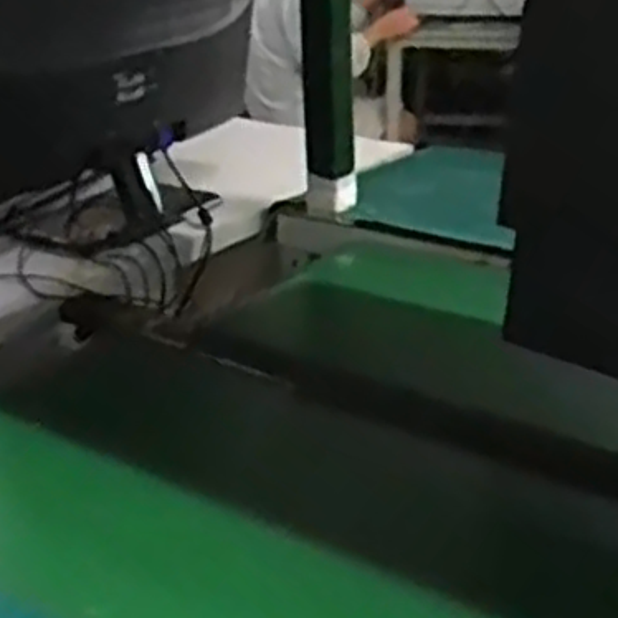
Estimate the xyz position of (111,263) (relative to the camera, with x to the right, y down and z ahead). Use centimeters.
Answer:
(-19.6, -4.5, 104.8)

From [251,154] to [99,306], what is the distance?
1.209 ft

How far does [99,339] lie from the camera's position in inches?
39.27

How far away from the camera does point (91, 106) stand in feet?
3.649

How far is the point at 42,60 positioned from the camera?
1.039 meters

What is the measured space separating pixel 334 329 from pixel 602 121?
409mm

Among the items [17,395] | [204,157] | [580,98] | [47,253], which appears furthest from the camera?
[204,157]

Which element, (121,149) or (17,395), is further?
(121,149)

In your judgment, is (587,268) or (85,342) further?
(85,342)

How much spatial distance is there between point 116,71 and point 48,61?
0.280 feet

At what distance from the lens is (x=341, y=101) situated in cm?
119.8

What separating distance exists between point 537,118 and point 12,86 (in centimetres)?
55.0

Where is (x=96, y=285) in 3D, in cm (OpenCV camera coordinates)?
(-21.0, -2.4, 104.0)

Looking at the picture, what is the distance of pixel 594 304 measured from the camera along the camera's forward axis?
0.754 m

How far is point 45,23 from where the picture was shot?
1012mm

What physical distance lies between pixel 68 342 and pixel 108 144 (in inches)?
10.78

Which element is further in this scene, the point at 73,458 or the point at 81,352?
the point at 81,352

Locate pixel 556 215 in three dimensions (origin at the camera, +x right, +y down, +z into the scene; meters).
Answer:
(0.172, -0.065, 0.750)

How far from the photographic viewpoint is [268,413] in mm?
994

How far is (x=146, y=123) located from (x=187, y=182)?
107 mm

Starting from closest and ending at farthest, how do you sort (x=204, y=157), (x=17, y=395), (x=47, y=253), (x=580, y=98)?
(x=580, y=98) < (x=17, y=395) < (x=47, y=253) < (x=204, y=157)

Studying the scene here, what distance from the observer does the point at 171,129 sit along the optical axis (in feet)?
3.963

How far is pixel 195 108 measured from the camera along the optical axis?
1.222 meters
